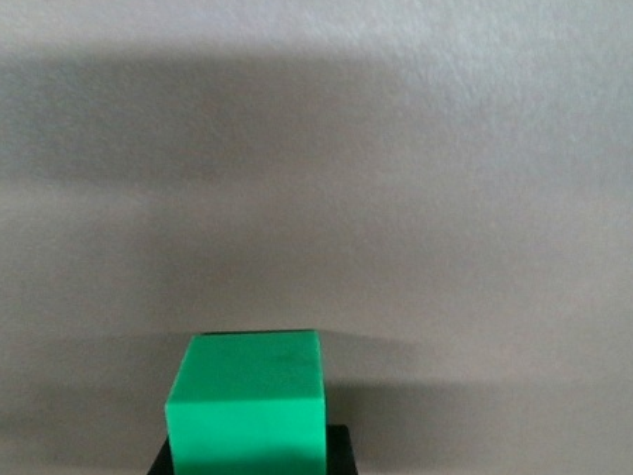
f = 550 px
I want to know how far the point at [236, 282] is from the camera.
approx. 14.5 cm
At what distance from the camera does the point at [219, 66] appear?
approx. 13.0 cm
Tell me the distance from the viewpoint to the point at [499, 279].
approx. 14.5 cm
need distance the point at [489, 42] to the point at [81, 42]
approx. 9.6 cm
Checking: how far is the point at [527, 136] from my camera right now?
approx. 13.5 cm
Report the depth value at the point at [81, 42].
approx. 12.9 cm
Camera-to-point at [489, 42] range?
approx. 12.9 cm
